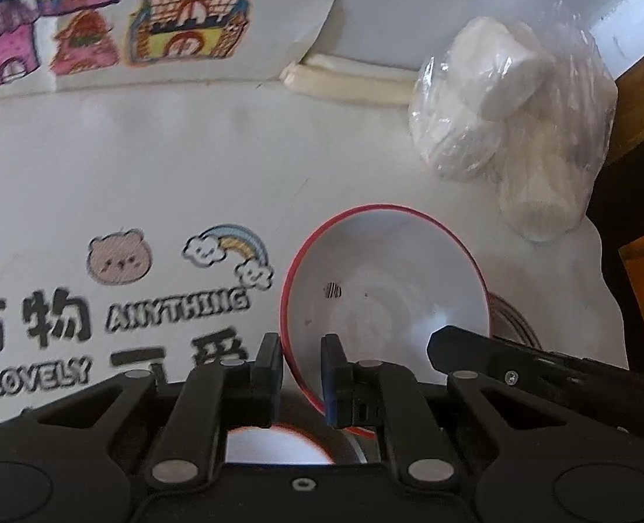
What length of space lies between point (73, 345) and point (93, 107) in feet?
0.532

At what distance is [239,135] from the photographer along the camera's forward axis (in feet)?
0.987

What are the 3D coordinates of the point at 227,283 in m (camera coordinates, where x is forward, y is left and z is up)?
(0.262, 0.058, -0.014)

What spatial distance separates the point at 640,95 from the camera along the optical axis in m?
0.363

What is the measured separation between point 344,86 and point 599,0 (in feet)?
1.024

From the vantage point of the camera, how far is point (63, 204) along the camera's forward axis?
0.762ft

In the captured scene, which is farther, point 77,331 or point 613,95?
point 613,95

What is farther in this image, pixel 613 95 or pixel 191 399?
pixel 613 95

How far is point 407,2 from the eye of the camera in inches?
11.61

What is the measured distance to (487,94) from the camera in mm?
284

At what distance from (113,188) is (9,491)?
0.777ft

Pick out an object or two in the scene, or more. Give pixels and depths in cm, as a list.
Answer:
- printed white cloth [66, 166]: 24.0 cm

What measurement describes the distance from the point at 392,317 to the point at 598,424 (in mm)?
118

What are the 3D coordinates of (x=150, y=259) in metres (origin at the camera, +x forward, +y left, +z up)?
(0.247, 0.102, 0.001)

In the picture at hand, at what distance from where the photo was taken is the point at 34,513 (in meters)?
0.042

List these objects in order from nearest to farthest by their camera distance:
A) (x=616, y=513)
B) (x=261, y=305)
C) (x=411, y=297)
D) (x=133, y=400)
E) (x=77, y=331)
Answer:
1. (x=616, y=513)
2. (x=133, y=400)
3. (x=411, y=297)
4. (x=77, y=331)
5. (x=261, y=305)

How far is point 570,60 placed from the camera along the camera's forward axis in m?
0.269

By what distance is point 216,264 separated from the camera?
26.3 cm
